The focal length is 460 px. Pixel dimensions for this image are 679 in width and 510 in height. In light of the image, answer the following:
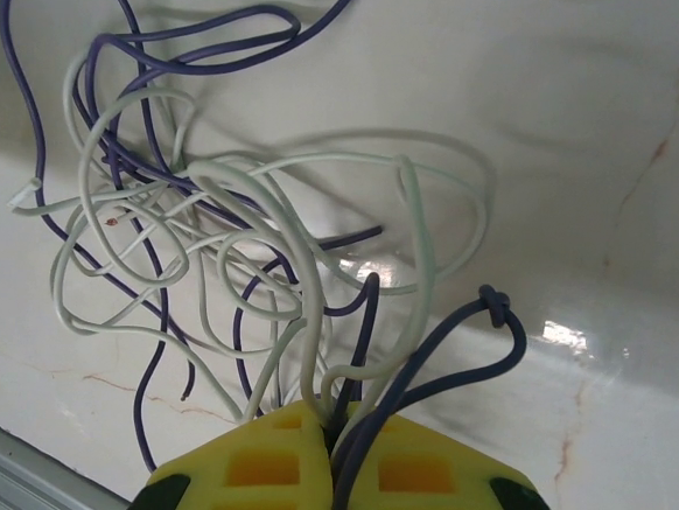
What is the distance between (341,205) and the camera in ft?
0.367

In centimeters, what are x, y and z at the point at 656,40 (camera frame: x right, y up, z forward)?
(5.4, 3.7, 7.9)

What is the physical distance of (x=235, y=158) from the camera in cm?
11.8

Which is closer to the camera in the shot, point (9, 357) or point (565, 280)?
point (565, 280)

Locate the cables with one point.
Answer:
(254, 238)

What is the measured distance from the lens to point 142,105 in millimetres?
121

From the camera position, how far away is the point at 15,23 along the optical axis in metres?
0.129

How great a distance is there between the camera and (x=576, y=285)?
0.098 m

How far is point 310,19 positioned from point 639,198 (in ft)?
0.250

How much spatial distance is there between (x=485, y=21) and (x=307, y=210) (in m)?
0.057

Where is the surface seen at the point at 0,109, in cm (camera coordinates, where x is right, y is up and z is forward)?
(-10.8, 4.6, 14.3)

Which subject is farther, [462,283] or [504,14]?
[462,283]

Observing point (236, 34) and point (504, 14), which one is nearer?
point (504, 14)

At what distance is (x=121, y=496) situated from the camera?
20.6cm

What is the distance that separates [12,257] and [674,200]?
0.205 metres

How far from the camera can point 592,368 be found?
104 mm

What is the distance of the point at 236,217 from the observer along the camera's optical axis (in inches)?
4.94

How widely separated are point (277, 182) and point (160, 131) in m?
0.037
